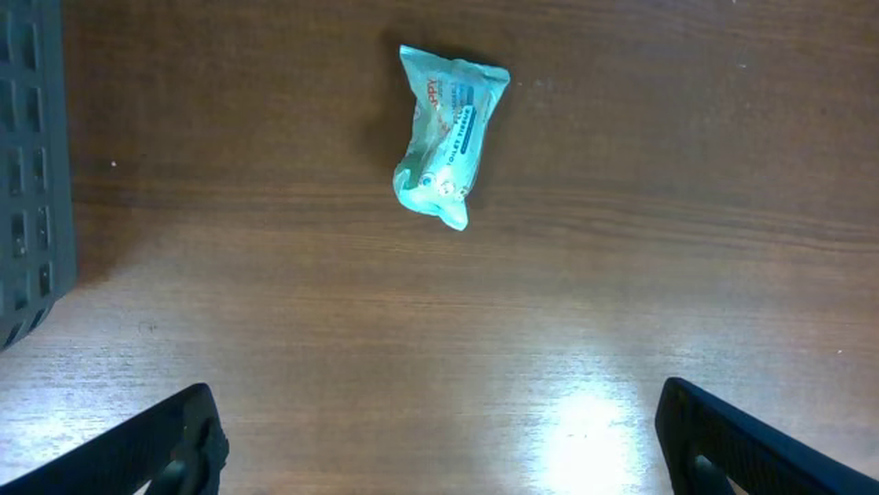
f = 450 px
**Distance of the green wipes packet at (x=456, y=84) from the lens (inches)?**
Around 12.3 inches.

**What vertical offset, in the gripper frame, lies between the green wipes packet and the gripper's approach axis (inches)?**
1.5 inches up.

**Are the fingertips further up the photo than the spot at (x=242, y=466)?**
Yes.

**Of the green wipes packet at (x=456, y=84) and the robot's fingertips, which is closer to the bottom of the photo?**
The robot's fingertips.

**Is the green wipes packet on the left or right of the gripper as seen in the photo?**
Right.

